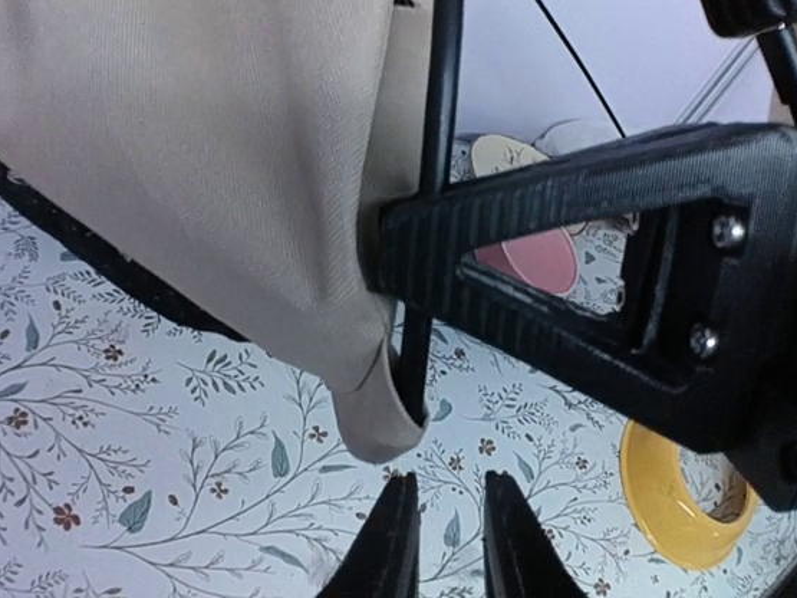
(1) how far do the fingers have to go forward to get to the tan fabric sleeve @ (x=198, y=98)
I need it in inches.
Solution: 1.3 in.
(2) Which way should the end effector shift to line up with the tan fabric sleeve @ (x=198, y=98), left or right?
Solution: Left.
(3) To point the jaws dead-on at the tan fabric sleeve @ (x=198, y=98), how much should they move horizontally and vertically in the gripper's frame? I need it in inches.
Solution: Left 2.1 in, up 3.0 in.
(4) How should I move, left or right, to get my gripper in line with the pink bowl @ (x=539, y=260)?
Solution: Right.
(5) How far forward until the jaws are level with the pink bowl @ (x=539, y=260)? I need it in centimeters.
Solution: 40.3 cm.
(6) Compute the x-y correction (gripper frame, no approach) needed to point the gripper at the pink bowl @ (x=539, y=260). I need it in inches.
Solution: Right 3.7 in, down 6.0 in.
